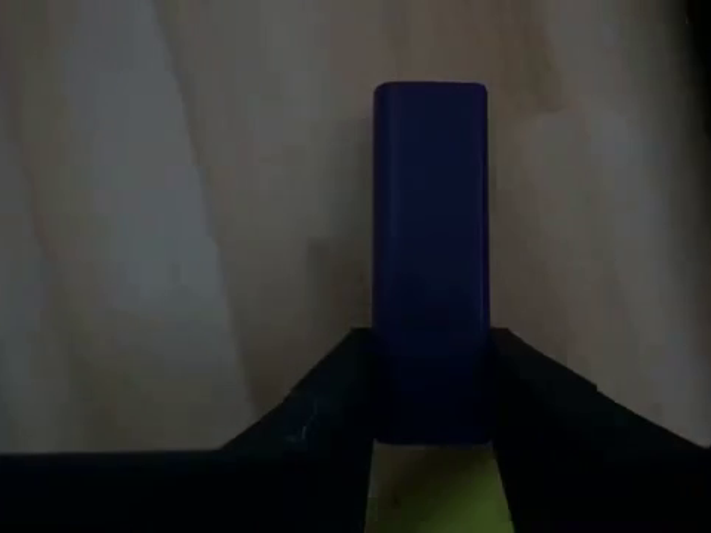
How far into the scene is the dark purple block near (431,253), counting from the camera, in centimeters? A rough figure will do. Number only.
9
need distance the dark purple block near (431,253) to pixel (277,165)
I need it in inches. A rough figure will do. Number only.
2
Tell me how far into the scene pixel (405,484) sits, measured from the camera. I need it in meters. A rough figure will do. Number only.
0.12
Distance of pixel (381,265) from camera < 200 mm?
Yes
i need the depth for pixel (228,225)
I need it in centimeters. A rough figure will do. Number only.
12
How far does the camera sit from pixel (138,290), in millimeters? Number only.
117
